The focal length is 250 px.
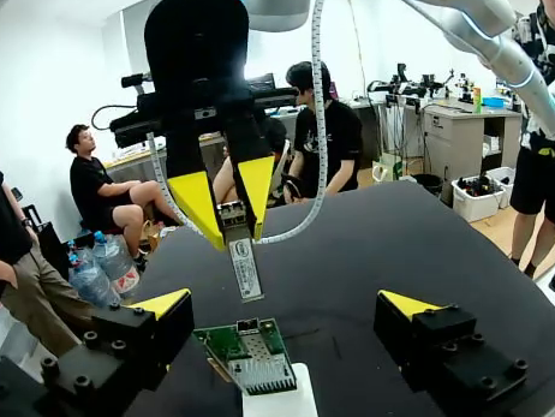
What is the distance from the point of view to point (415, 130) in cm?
210.1

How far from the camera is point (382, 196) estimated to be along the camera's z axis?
58.9 centimetres

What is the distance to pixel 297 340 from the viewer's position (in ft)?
0.991

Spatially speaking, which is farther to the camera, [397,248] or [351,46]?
[351,46]

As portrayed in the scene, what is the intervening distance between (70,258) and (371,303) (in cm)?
180.7

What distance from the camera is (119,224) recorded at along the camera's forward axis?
1.496 metres

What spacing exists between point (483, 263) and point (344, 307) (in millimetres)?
259

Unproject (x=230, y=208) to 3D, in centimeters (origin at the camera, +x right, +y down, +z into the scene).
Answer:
(-2.4, 0.0, 12.7)

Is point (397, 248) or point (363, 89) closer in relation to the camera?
point (397, 248)

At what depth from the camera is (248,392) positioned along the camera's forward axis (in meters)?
0.222

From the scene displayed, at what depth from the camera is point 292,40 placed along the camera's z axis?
232.6 centimetres

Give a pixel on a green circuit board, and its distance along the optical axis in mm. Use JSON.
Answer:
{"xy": [249, 351], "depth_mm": 179}

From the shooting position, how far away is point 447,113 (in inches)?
56.81

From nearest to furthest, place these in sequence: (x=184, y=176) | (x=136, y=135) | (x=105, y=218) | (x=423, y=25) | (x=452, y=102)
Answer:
(x=184, y=176) < (x=136, y=135) < (x=105, y=218) < (x=452, y=102) < (x=423, y=25)

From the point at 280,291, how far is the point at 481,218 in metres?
1.834

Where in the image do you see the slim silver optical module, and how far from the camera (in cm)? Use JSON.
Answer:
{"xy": [244, 263], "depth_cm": 13.2}

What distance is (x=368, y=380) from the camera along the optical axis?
22.7 cm

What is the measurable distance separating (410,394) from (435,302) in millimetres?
146

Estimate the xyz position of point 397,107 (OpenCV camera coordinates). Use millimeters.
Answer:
(1200, -1010, 2196)
